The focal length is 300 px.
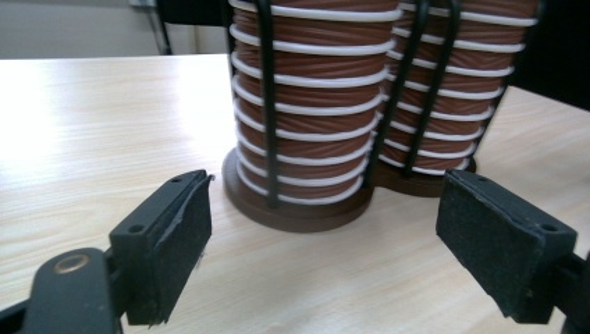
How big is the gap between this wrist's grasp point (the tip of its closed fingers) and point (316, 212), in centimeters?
6.8

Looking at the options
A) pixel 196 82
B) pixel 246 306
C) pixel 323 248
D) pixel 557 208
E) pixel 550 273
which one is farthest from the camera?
pixel 196 82

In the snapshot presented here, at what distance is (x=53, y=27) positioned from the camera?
1208 mm

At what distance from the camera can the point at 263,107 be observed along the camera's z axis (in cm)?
14.5

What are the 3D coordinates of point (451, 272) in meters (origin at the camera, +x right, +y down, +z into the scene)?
(0.086, 0.058, 0.166)

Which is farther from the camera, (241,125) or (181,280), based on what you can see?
(241,125)

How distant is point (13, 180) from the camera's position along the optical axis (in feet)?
0.636

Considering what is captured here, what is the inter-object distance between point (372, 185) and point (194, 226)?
14.8 centimetres

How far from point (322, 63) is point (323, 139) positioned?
1.54 inches

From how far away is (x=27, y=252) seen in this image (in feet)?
0.494

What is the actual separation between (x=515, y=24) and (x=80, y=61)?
0.476 m

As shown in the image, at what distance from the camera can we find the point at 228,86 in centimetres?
37.0

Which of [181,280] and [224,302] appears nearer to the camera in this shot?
[181,280]

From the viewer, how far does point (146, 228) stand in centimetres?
6.6

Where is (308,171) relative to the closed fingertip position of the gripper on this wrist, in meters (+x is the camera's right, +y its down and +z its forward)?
(-0.003, -0.005, 0.054)

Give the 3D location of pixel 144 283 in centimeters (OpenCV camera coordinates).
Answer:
(-3.3, 2.6, 6.6)

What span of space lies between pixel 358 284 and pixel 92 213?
15.6 cm

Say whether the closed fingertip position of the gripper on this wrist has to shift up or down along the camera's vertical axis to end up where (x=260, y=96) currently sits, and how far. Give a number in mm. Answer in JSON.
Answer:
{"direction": "up", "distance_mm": 42}

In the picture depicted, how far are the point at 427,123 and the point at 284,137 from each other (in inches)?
4.04

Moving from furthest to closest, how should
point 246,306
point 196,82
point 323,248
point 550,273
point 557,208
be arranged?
point 196,82 → point 557,208 → point 323,248 → point 246,306 → point 550,273

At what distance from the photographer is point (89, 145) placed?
0.773 ft

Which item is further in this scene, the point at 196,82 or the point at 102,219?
the point at 196,82

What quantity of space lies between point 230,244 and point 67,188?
0.116 metres

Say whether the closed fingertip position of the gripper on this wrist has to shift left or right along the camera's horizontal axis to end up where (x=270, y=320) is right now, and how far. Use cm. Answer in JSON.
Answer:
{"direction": "left", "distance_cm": 2.1}

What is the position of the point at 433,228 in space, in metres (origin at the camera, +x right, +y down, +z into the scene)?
(0.088, 0.039, 0.192)

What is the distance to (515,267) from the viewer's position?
6.9 cm

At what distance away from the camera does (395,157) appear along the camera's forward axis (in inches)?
8.64
